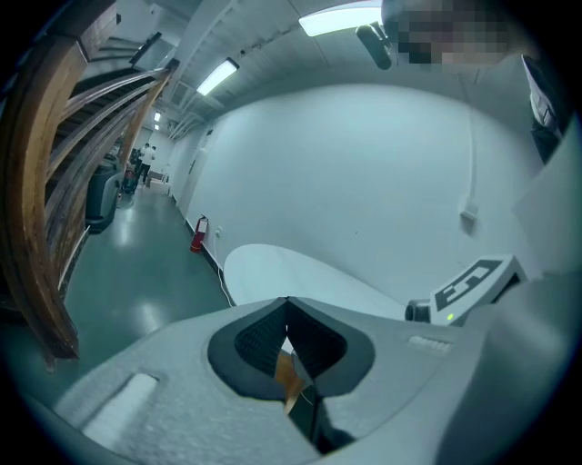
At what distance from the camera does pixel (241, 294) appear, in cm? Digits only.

24.1

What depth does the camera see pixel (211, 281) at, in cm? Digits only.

123.2

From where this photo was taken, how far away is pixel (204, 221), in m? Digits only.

1.471

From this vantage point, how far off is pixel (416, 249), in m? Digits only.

0.533

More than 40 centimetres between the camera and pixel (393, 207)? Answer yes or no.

yes

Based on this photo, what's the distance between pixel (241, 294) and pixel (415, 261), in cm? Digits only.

76.4

